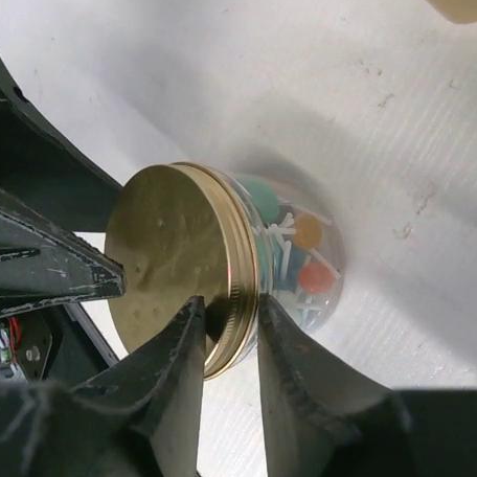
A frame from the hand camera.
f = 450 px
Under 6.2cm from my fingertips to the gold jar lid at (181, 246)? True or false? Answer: True
